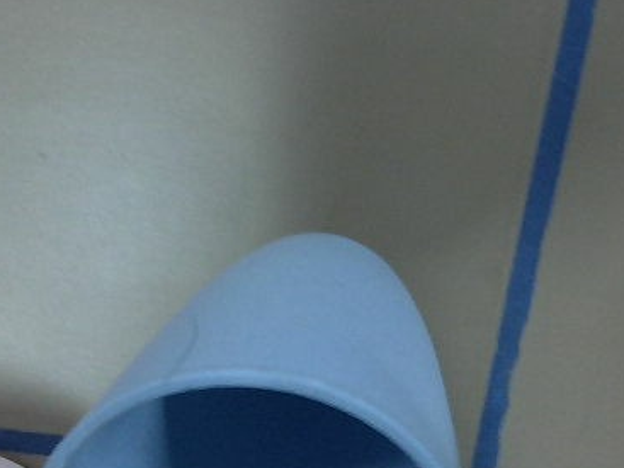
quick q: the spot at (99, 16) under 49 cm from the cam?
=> yes
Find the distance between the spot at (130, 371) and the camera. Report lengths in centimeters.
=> 15.1 cm
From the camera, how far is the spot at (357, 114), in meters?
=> 0.275 m
